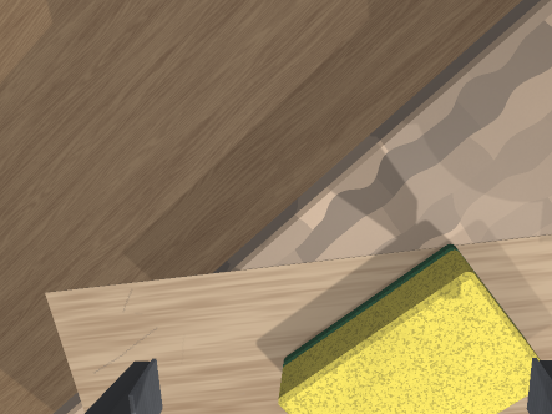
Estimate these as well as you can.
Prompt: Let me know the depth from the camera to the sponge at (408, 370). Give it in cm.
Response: About 19 cm.

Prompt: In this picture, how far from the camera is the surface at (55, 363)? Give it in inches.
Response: Approximately 46 in.

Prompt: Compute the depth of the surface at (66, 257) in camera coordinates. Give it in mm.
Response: Close to 1089 mm.

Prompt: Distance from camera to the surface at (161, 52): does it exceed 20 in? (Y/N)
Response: Y

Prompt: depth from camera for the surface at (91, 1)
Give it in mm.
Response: The camera is 940 mm from the surface at (91, 1).

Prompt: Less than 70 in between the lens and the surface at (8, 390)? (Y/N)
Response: Y

